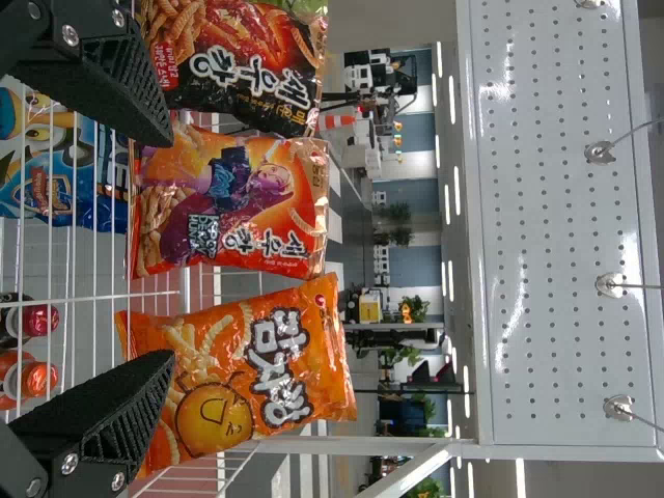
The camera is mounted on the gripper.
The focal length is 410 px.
The perforated white panel near x=559, y=208 is how far from the camera (cm)? Digits only.
Answer:
45.5
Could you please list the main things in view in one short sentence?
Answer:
Snack bags, a white wire rack, bottles, a perforated white panel, black gripper fingers and some plants are in view.
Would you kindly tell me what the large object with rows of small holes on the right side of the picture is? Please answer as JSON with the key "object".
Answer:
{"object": "white perforated panel"}
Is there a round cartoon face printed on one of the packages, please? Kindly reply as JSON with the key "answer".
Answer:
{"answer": "yes"}
